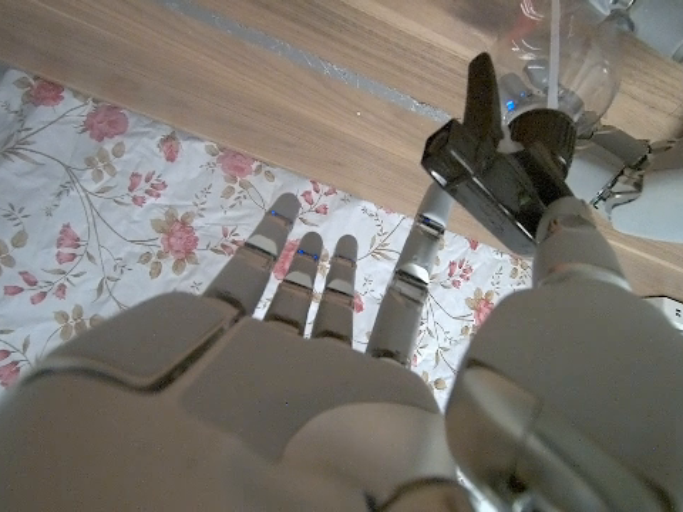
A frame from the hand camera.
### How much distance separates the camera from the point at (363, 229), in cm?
Around 60.0 cm.

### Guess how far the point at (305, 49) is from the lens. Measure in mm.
I'd say 328 mm.

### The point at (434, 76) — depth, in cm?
30.9 cm or so.

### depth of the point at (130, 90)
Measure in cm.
The point at (130, 90) sits about 48.7 cm away.

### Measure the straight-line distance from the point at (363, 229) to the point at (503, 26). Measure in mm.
roughly 382 mm

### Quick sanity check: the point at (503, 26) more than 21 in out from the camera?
No.

